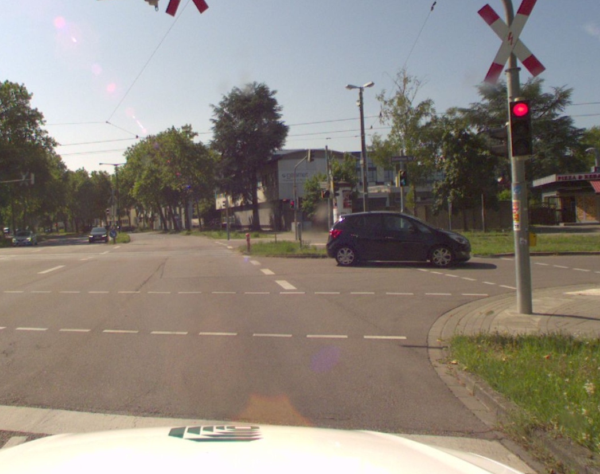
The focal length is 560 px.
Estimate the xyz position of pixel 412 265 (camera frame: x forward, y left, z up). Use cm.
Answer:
(1667, -307, -79)

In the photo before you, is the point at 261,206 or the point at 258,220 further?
the point at 261,206

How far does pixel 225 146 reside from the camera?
64722 millimetres

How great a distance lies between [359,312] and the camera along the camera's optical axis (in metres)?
9.05

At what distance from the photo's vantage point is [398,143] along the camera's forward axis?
1923 inches

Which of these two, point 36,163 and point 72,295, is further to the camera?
point 36,163

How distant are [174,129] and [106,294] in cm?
5189

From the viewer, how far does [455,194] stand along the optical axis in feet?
145

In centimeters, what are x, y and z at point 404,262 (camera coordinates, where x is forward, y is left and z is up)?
(1750, -300, -75)

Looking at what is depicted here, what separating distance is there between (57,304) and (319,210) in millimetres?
47851

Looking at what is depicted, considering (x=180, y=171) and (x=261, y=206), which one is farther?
(x=261, y=206)

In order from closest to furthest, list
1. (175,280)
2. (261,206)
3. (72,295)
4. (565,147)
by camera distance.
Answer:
(72,295) → (175,280) → (565,147) → (261,206)

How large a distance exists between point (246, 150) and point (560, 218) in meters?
33.1

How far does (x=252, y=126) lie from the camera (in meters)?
64.2

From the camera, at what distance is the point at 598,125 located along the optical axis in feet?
255

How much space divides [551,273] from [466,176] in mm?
30977

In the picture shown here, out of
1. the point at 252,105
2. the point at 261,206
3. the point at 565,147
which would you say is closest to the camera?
the point at 252,105

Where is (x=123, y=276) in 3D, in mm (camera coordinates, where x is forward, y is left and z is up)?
(14843, 4897, -1099)

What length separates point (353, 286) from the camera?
39.8ft

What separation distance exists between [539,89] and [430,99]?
27.8 m

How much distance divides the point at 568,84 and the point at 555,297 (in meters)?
67.9

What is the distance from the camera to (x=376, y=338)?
283 inches

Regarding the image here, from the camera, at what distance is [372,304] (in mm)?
9777
